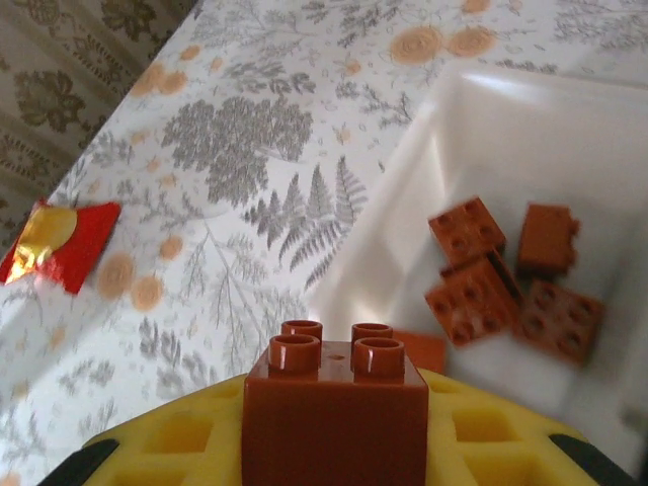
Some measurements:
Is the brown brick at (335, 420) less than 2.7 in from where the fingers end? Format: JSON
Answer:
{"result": true}
